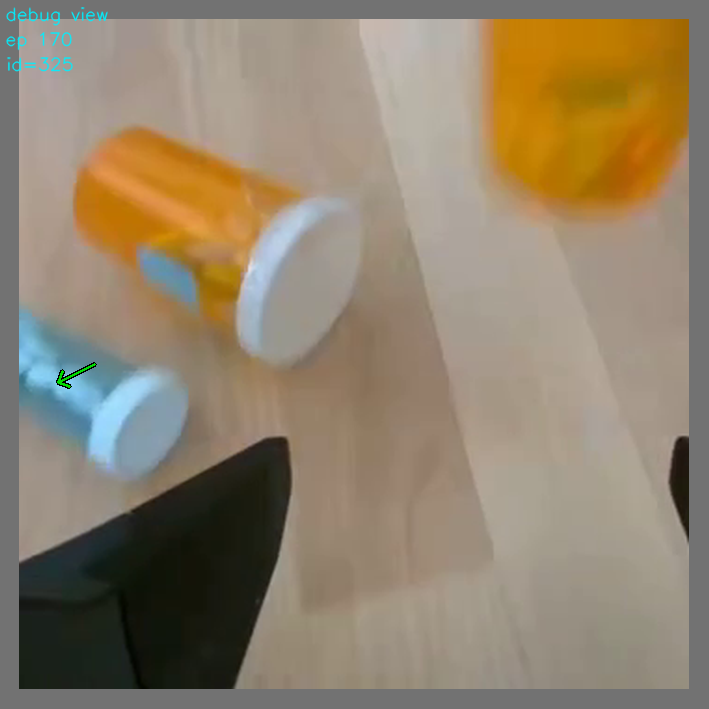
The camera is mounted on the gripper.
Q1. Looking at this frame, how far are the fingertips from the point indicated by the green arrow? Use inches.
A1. 4.2 inches

